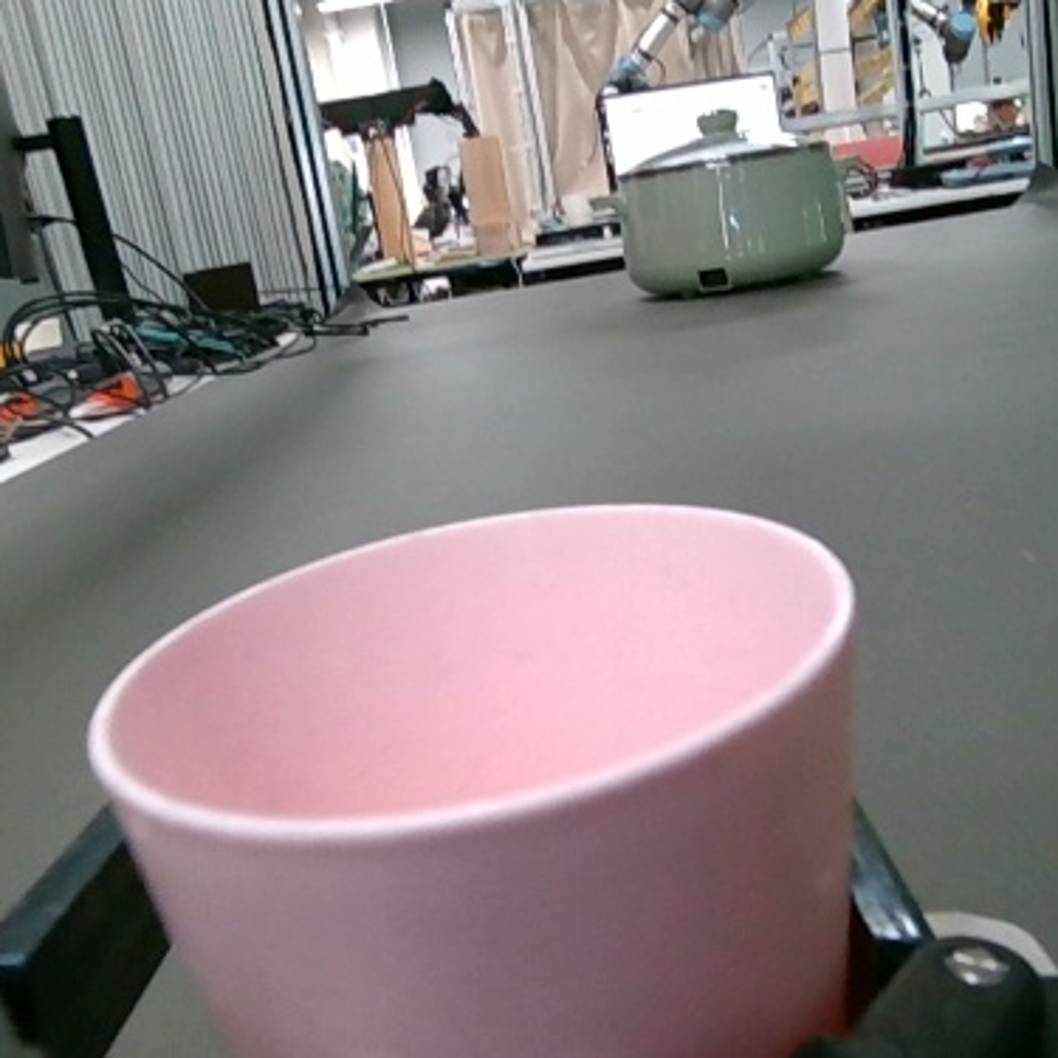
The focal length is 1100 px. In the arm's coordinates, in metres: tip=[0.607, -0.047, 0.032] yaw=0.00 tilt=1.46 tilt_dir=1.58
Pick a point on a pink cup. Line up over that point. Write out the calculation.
Pink cup: at (540, 859)
Spot straight below the gripper: (491, 873)
Gap right in the picture ~ 0.016 m
Gap up in the picture ~ -0.066 m
Picture right, in the arm's axes = (cos(yaw), sin(yaw)) = (cos(0.00), sin(0.00)) = (1.000, 0.000)
Picture up, in the arm's axes = (-sin(yaw), cos(yaw)) = (0.000, 1.000)
Move = gap right * picture right + gap up * picture up = 0.016 * (1.000, 0.000) + (-0.066) * (0.000, 1.000) = (0.016, -0.066) m
Target = tip + move = (0.607, -0.047) + (0.016, -0.066) = (0.623, -0.113) m
Length of the move = sqrt(0.016**2 + (-0.066)**2) = 0.068 m
Lined up to begin with (within 0.02 m)? 0.068 >= 0.02, so no
